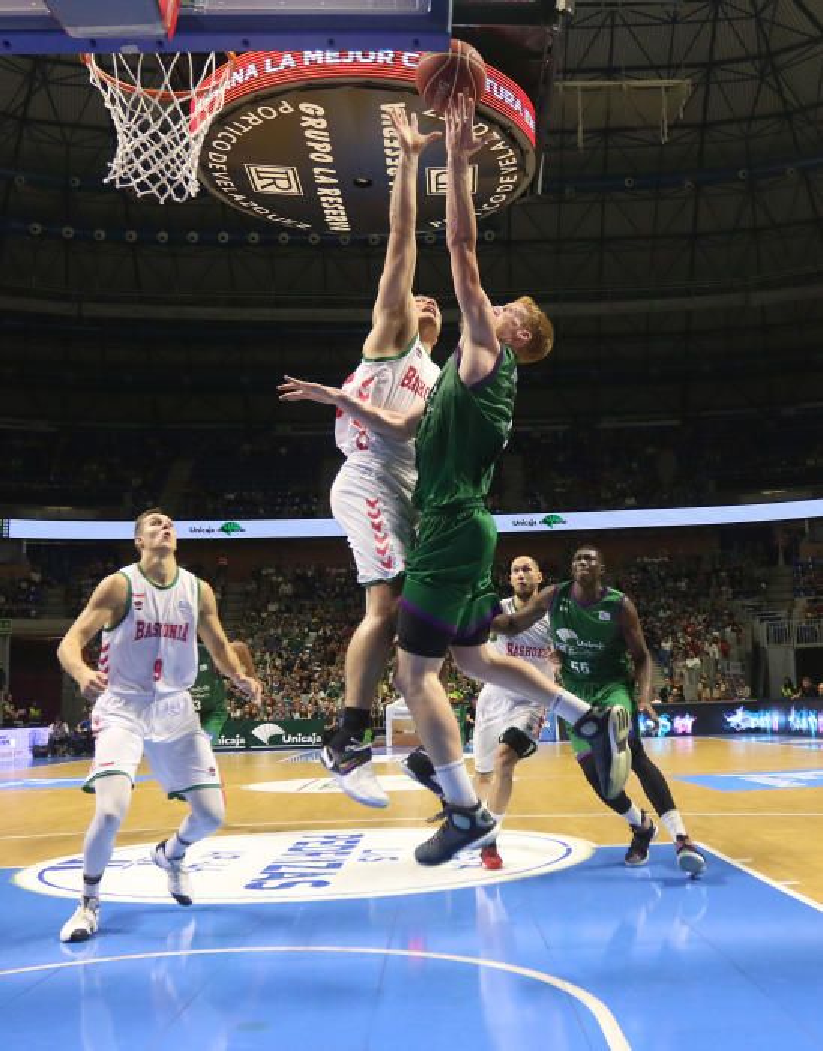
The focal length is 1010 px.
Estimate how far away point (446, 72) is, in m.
4.13
